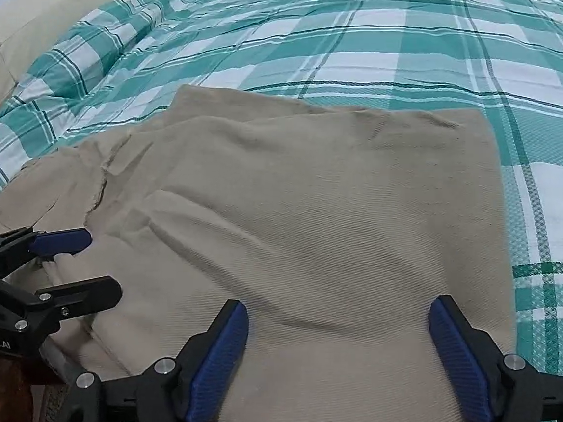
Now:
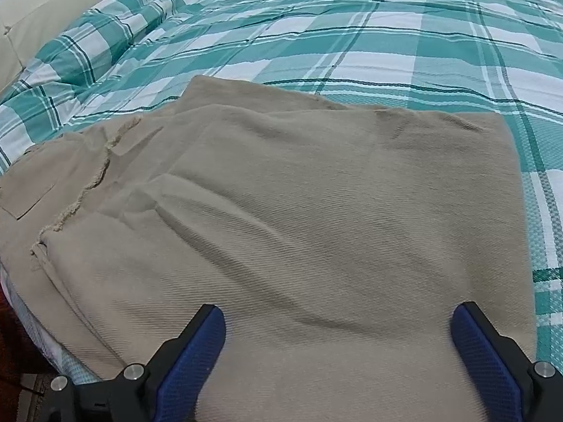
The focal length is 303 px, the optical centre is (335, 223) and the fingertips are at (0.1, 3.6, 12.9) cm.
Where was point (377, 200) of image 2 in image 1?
[353, 203]
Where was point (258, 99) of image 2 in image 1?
[242, 107]
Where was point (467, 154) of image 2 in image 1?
[444, 151]
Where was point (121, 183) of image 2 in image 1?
[121, 202]
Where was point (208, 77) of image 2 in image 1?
[194, 86]
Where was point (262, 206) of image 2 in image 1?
[244, 215]
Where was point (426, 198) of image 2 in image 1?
[402, 198]
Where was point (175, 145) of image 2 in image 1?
[166, 160]
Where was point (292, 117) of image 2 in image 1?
[273, 124]
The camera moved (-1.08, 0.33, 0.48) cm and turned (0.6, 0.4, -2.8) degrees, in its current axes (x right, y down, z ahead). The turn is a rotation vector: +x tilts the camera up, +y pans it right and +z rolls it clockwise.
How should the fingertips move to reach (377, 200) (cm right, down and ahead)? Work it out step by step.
Same point in image 1: (353, 203)
Lens distortion: small
Without the rotation = (353, 203) rotated by (-0.6, -0.4, 2.8) degrees = (352, 207)
Parallax in x = 352 − 377 = -25 px
Pixels from centre = 352 − 335 = 17 px
Depth = (focal length × move right − pixels from centre × move ahead) ÷ parallax = (303 × (-1.08) − 17 × 0.48) ÷ (-25) = (-327.24 − 8.16) ÷ (-25) = -335.4 ÷ (-25) = 13.4 cm
Right of the camera = (x − centre x) × depth ÷ focal length = (377 − 335) × 13.4 ÷ 303 = 1.9 cm
Down from the camera = (y − centre y) × depth ÷ focal length = (200 − 223) × 13.4 ÷ 303 = -1.0 cm
From the fingertips = (right, down, depth) − fingertips = (1.9, -1.0, 13.4) − (0.1, 3.6, 12.9) = (1.8, -4.6, 0.5) cm
Between the fingers? no
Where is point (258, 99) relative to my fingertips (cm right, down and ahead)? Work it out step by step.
Same point in image 1: (242, 107)
Lens distortion: too large to triangulate
Estimated depth ≈ 21.7 cm
Right of the camera ≈ -6.0 cm
Down from the camera ≈ -9.7 cm
From the fingertips = (right, down, depth) − fingertips = (-6.0, -9.7, 21.7) − (0.1, 3.6, 12.9) = (-6.1, -13.3, 8.8) cm
Between the fingers? no
